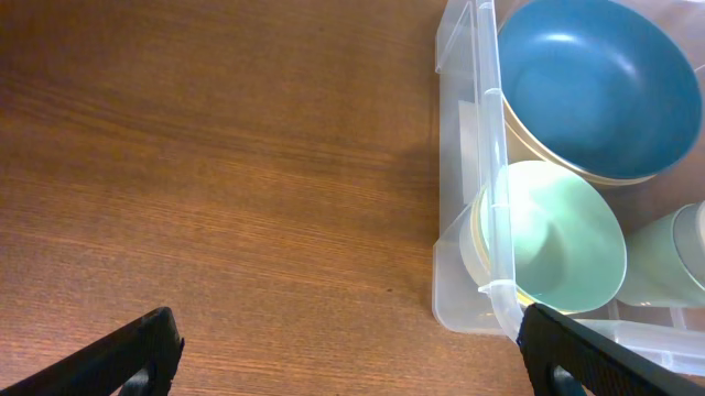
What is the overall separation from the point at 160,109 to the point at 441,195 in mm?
277

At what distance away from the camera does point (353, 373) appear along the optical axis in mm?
273

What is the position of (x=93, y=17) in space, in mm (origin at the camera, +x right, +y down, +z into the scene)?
(-264, -185, 359)

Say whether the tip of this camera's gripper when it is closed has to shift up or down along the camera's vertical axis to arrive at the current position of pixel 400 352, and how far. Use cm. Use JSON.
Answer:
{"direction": "down", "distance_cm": 8.9}

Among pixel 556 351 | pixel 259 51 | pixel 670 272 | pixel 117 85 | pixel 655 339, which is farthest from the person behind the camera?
pixel 259 51

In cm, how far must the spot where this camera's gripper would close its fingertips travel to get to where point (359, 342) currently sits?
20.4

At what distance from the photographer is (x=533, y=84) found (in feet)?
1.267

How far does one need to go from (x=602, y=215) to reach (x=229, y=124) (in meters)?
0.334

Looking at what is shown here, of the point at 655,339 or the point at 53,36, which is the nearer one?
the point at 655,339

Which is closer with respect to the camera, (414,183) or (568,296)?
(568,296)

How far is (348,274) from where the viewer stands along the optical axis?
30.2 centimetres

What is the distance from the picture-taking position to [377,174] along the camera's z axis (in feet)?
1.130

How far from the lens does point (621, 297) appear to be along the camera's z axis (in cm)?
32.8

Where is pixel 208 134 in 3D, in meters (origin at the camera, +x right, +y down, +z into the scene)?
(-0.134, -0.060, 0.330)

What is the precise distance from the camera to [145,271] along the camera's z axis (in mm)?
276

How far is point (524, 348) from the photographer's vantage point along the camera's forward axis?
95 millimetres

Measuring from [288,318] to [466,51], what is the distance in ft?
0.918

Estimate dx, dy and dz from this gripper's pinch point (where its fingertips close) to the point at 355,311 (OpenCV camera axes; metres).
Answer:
(0.002, 0.058, 0.196)

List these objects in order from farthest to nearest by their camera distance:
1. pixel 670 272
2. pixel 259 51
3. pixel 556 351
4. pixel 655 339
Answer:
pixel 259 51
pixel 670 272
pixel 655 339
pixel 556 351

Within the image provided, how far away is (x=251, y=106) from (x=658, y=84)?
41.4cm

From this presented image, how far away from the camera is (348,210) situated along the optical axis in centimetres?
32.5

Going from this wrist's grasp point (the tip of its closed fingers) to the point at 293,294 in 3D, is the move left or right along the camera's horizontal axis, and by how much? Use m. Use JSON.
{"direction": "left", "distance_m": 0.047}

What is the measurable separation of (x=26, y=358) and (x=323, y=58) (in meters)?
0.355

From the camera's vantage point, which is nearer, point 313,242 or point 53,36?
point 313,242

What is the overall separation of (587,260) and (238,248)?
0.287m

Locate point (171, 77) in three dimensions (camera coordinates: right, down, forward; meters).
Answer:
(-0.178, -0.119, 0.347)

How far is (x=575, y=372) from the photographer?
2.91 inches
